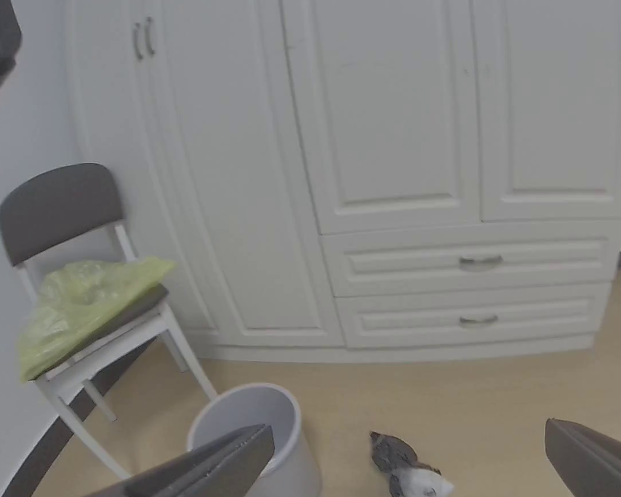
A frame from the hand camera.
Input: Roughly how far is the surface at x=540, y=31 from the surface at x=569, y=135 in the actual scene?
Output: 0.237 m
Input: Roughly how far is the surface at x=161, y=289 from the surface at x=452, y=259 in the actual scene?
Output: 0.706 m
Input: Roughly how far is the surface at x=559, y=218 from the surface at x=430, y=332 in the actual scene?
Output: 0.469 m
